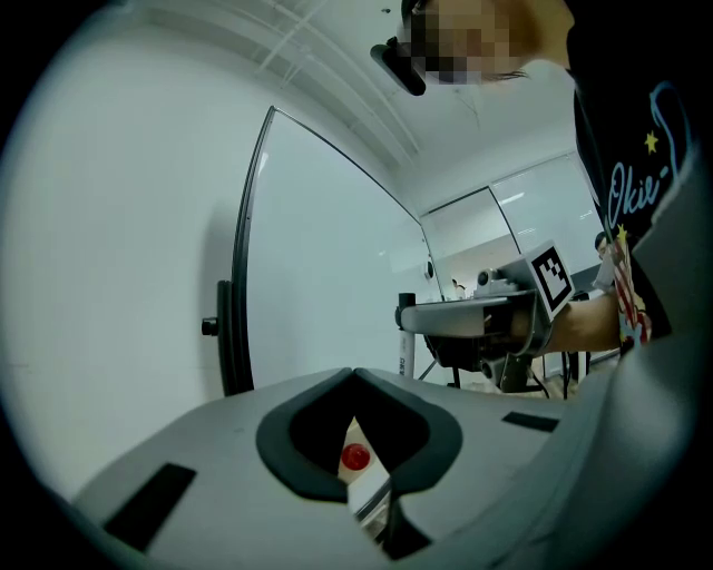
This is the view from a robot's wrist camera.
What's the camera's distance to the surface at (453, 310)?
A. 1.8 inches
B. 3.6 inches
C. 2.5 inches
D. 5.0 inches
D
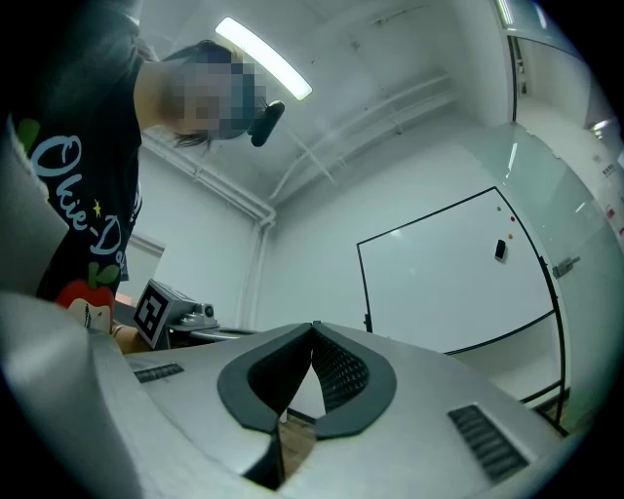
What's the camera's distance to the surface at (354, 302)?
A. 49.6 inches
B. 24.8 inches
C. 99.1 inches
A
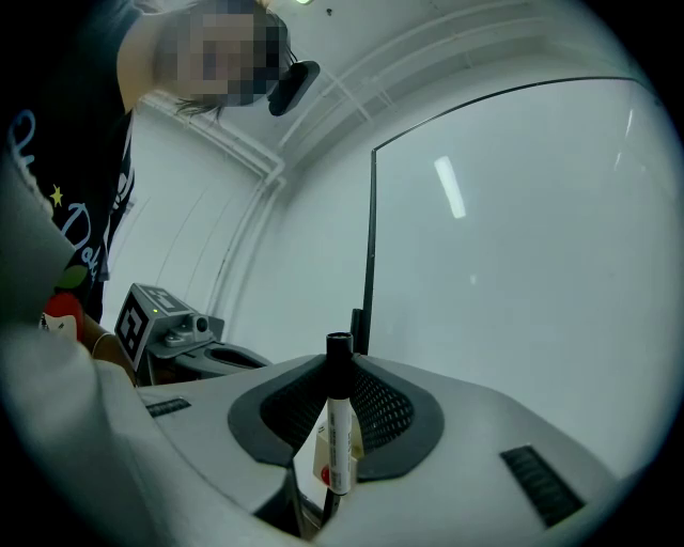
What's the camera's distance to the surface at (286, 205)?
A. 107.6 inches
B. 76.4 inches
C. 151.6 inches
B
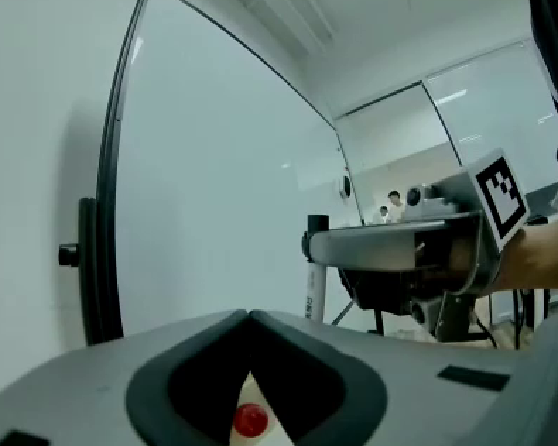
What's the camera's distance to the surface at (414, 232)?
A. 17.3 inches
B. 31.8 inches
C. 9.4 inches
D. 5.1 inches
D
